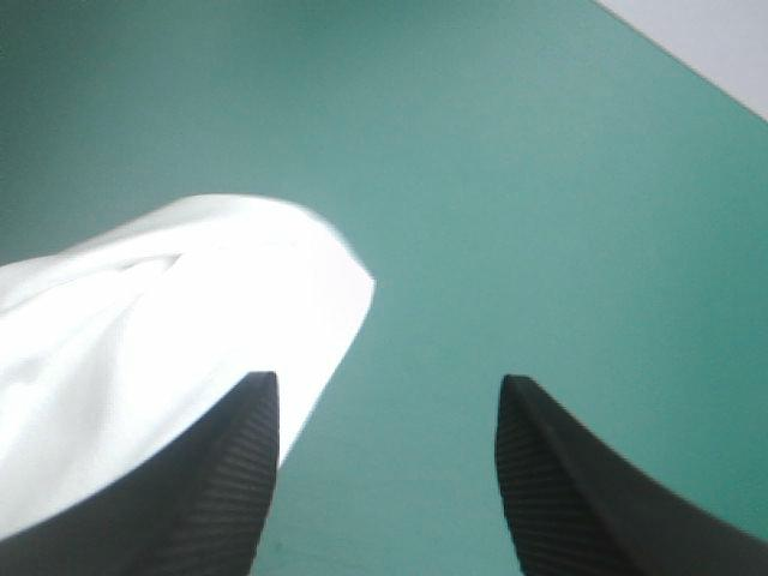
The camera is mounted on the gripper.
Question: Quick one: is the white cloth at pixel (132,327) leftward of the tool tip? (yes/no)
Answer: Yes

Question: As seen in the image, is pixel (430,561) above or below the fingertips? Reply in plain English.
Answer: In the image, pixel (430,561) is below the fingertips.

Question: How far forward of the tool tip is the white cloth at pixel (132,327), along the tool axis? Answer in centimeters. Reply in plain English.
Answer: The axial distance from the jaws to the white cloth at pixel (132,327) is 10.1 centimeters.

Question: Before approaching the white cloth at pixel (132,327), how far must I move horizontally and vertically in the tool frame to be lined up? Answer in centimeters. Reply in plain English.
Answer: The alignment correction needed for the white cloth at pixel (132,327) in the gripper's own frame is 9.7 centimeters left and 3.1 centimeters down.

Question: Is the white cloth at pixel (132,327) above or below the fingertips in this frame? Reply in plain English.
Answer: In the frame, the white cloth at pixel (132,327) is above the fingertips.

